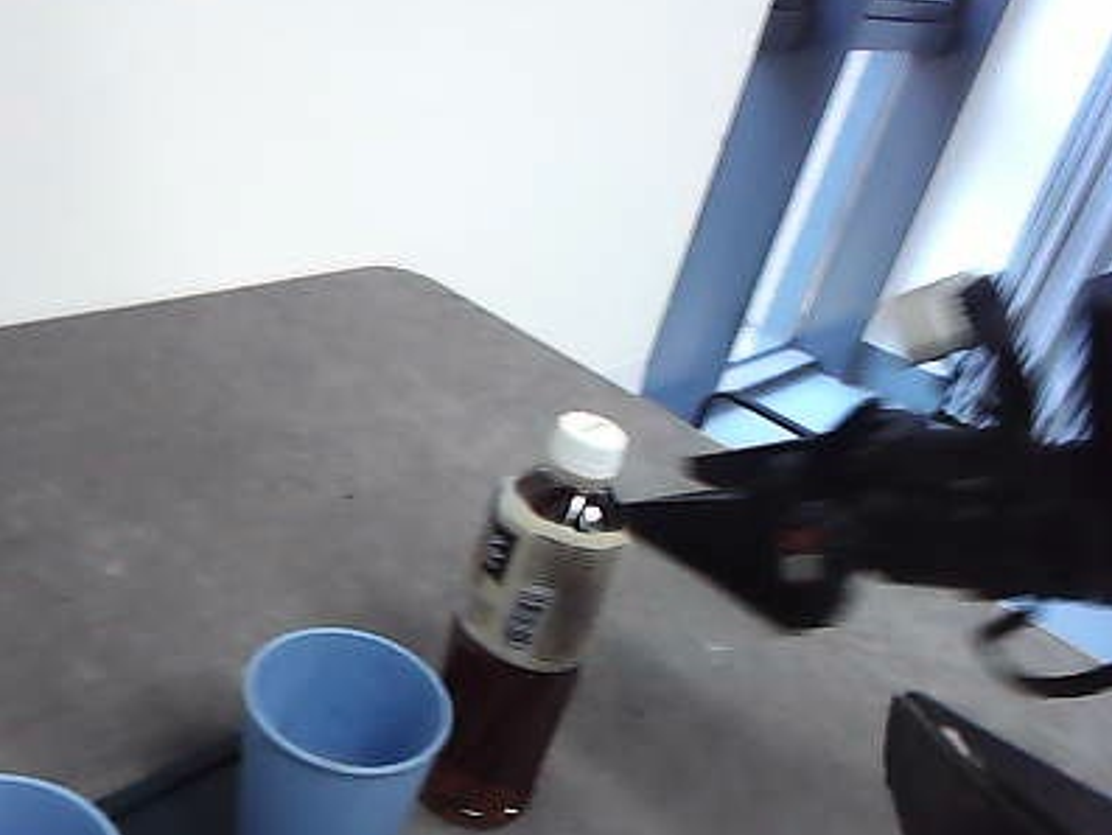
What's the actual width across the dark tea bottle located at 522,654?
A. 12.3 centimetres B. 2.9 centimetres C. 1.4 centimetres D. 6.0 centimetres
D. 6.0 centimetres
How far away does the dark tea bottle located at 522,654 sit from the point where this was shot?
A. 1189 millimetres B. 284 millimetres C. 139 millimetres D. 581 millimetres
D. 581 millimetres
